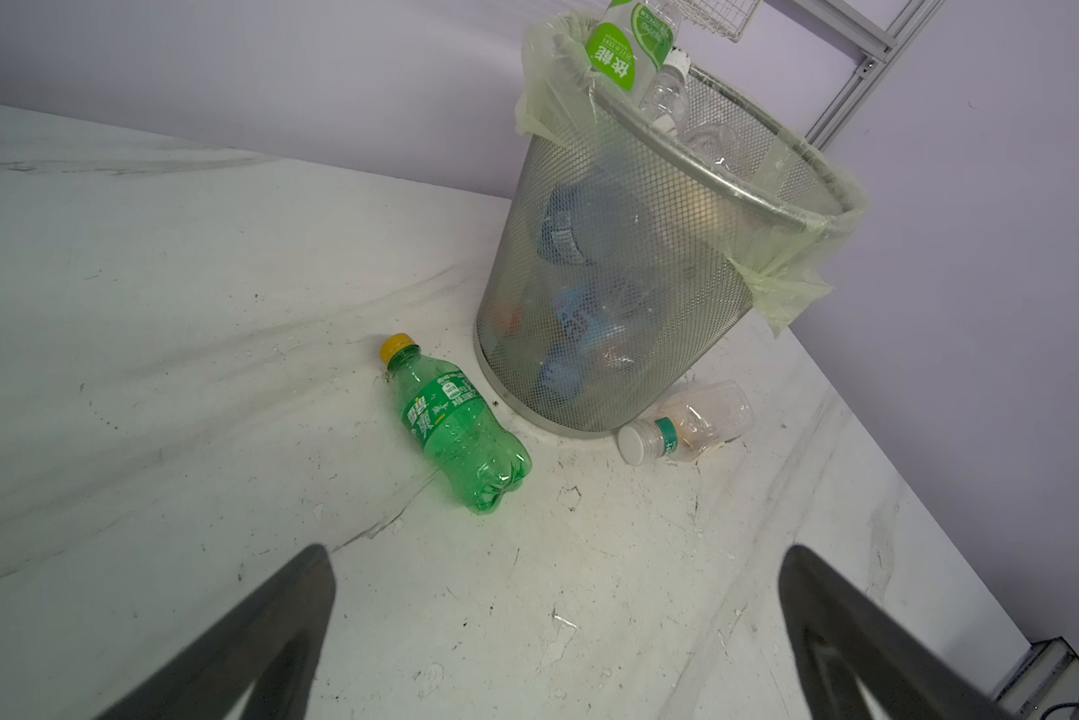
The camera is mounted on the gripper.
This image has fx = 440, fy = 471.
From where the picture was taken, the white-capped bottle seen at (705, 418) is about 0.467 m away.
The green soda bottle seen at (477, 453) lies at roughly 0.338 m from the camera.
